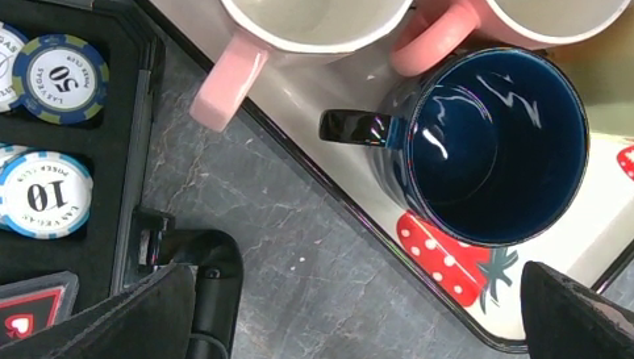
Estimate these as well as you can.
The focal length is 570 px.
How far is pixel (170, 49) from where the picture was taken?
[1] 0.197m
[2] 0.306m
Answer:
2
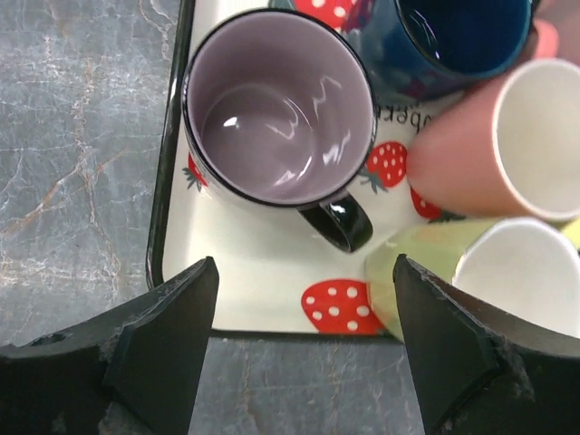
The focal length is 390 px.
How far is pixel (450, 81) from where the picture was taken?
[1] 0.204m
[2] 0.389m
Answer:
1
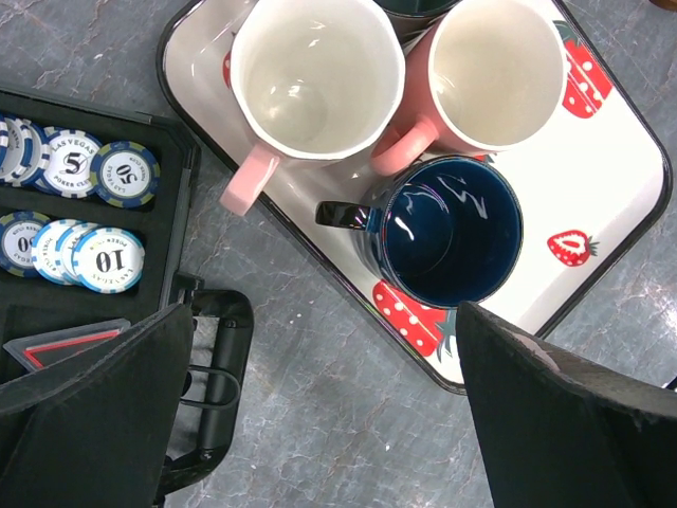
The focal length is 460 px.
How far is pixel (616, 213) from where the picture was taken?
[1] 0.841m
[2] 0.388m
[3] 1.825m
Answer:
2
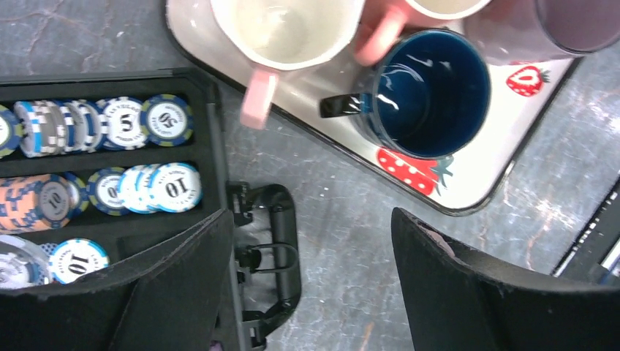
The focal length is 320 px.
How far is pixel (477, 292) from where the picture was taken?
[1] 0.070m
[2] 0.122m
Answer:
1
